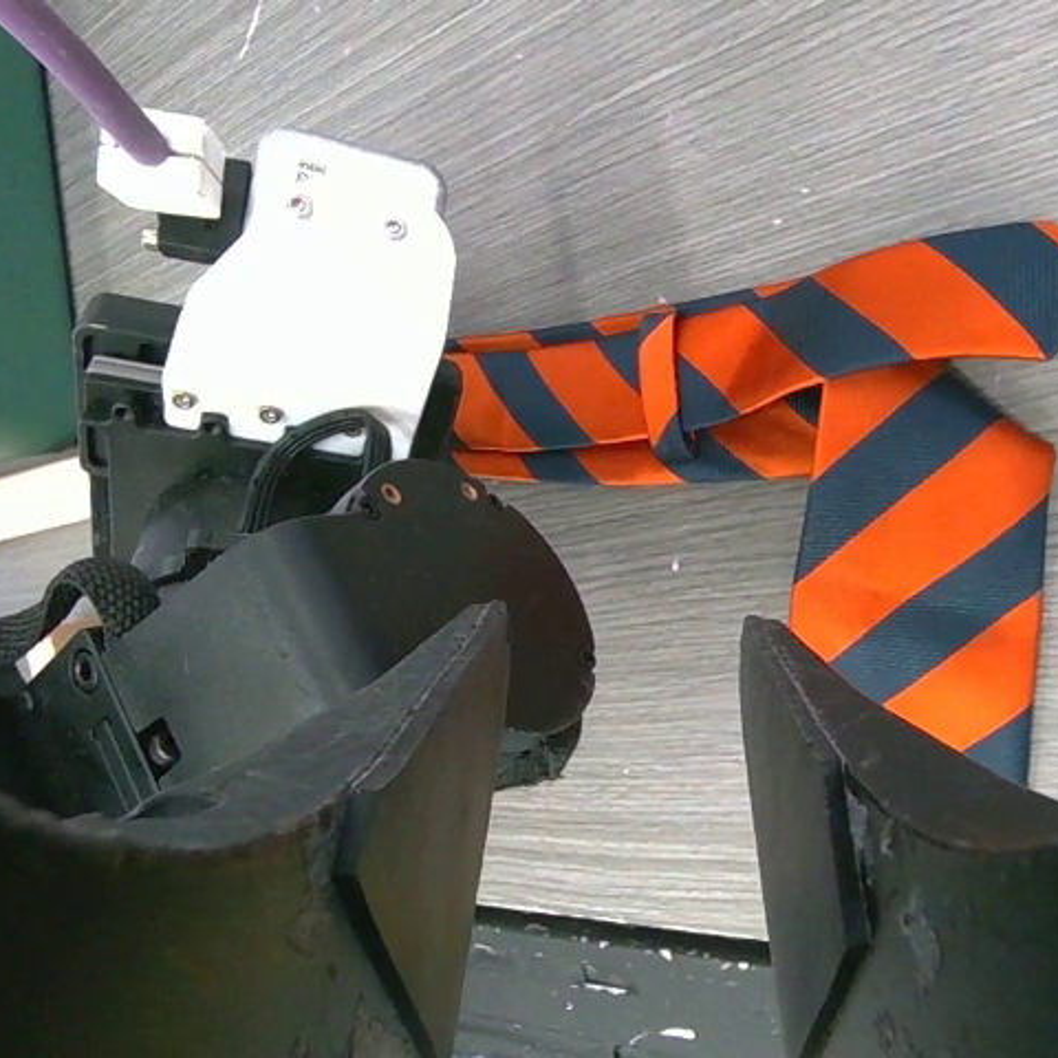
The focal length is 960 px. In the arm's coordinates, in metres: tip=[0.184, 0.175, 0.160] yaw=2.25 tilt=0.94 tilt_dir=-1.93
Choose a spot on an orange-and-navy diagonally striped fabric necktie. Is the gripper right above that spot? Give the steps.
Orange-and-navy diagonally striped fabric necktie: pixel (783, 380)
Where the gripper would land: (903, 549)
Gap right in the picture: about -0.035 m
Gap up in the picture: about 0.045 m
Picture right, in the arm's axes = (cos(yaw), sin(yaw)) = (cos(2.25), sin(2.25)) = (-0.628, 0.778)
Picture up, in the arm's axes = (-sin(yaw), cos(yaw)) = (-0.778, -0.628)
Move = gap right * picture right + gap up * picture up = -0.035 * (-0.628, 0.778) + 0.045 * (-0.778, -0.628) = (-0.013, -0.055) m
New position = tip + move = (0.184, 0.175) + (-0.013, -0.055) = (0.171, 0.120) m
Distance to move = sqrt((-0.013)^2 + (-0.055)^2) = 0.057 m
Lined up (within 0.02 m)? 0.057 >= 0.02, so no
